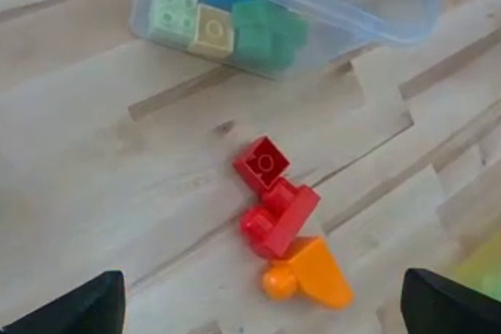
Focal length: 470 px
Any idea how wide the red block near 261,164 is in millimeters? Format: JSON
Answer: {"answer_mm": 39}
how far between the orange block near 306,273 and the green block near 174,9
Report lengths in millimeters. Format: JSON
Answer: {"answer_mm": 230}
How far is the green block near 174,9 from me, looking through this camera in millimeters? Format: JSON
Answer: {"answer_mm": 356}
